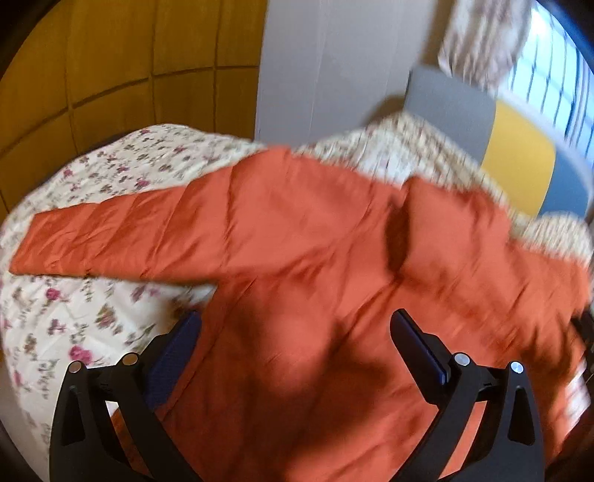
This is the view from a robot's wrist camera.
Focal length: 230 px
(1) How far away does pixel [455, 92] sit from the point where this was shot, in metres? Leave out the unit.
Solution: 0.577
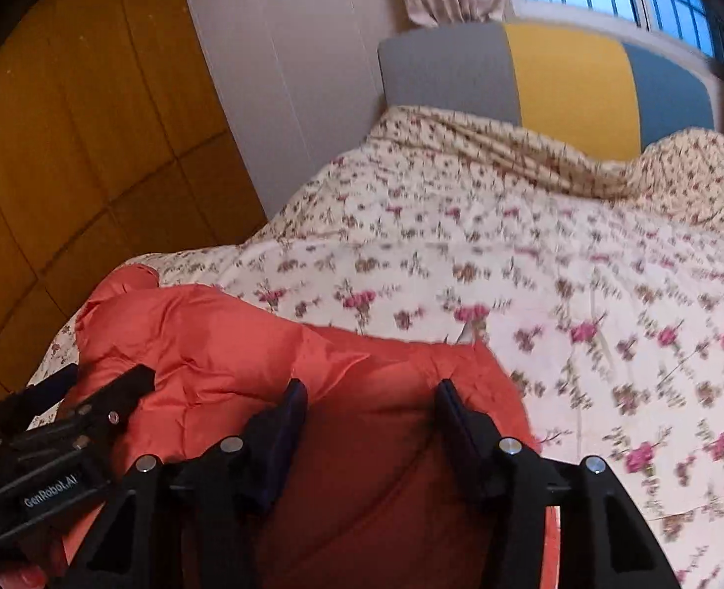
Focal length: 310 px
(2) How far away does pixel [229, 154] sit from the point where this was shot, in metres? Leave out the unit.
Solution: 1.398
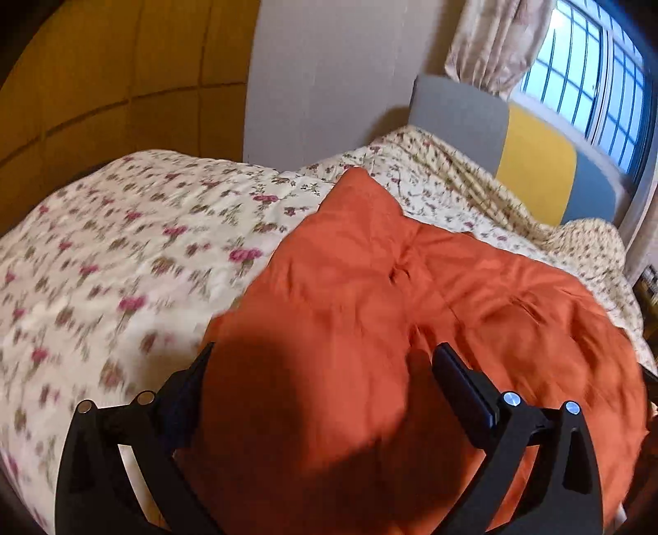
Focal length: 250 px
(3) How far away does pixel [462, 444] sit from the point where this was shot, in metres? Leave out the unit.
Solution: 0.070
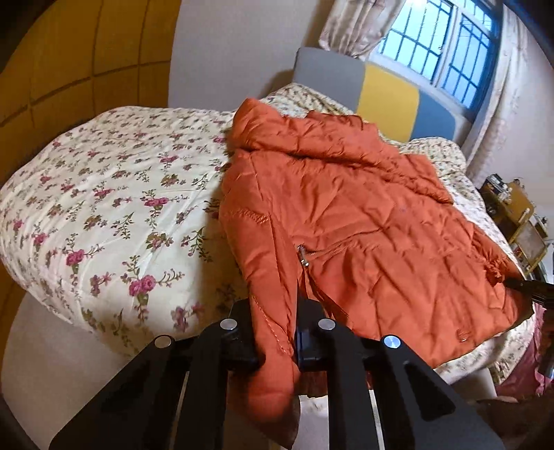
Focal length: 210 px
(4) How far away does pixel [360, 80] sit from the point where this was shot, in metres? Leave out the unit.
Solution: 0.891
